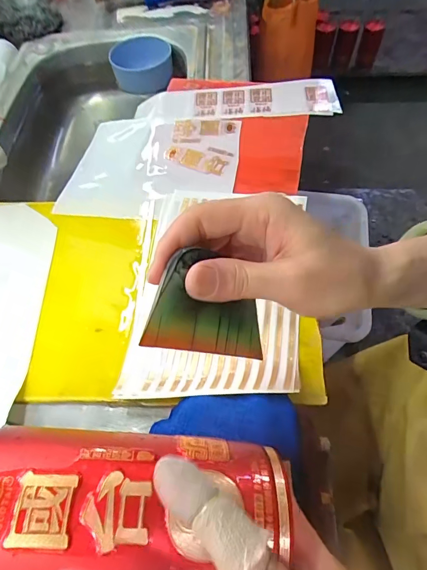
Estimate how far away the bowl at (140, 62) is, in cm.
68.9
